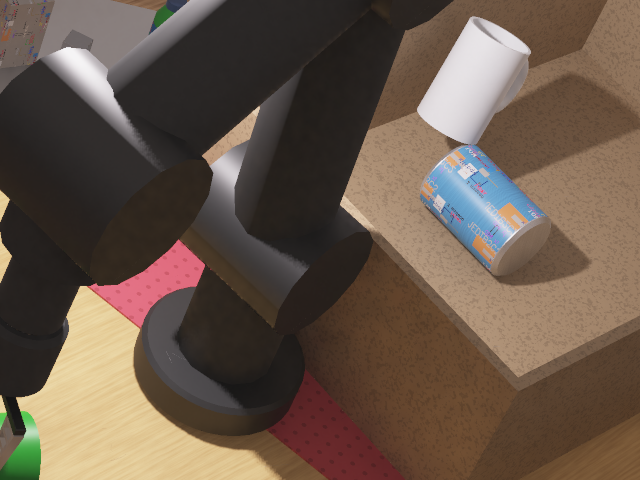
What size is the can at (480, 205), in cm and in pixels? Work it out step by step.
True size ≈ 12.4 cm
Endpoints: (437, 162), (531, 256)
Size in the image = sqrt((531 - 437)^2 + (256 - 162)^2) = 133 px
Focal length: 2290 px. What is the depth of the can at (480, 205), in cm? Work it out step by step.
Distance = focal length * true size / size in the image = 2290 * 12.4 / 133 = 213.5 cm
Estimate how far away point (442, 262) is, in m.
2.125
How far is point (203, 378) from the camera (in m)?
1.884
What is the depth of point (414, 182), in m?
2.192
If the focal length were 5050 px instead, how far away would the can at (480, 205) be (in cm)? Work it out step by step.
Distance = focal length * true size / size in the image = 5050 * 12.4 / 133 = 470.8 cm
